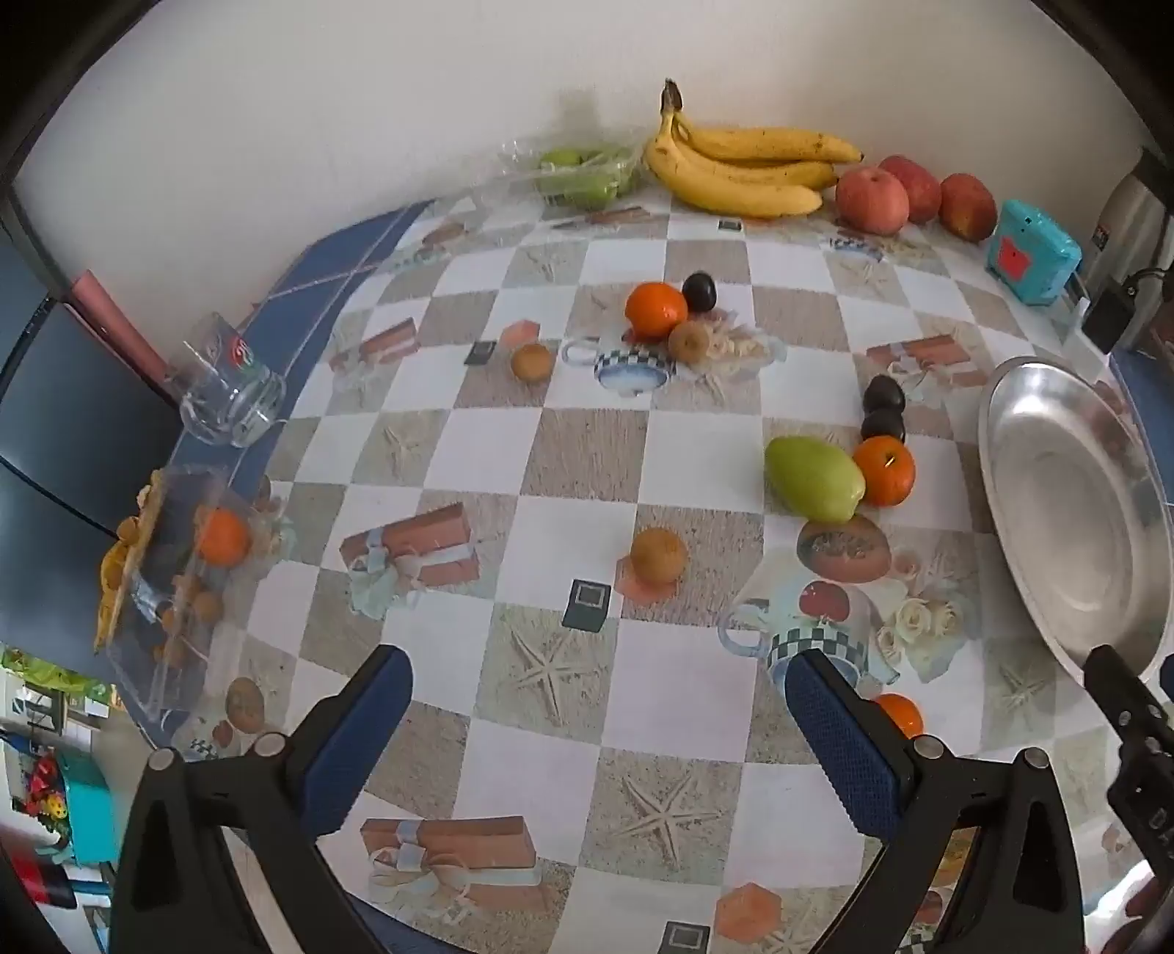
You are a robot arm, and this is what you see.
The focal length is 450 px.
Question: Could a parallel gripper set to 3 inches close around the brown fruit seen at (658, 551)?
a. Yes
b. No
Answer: a

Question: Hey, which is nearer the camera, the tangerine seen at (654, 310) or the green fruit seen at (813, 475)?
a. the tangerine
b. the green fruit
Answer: b

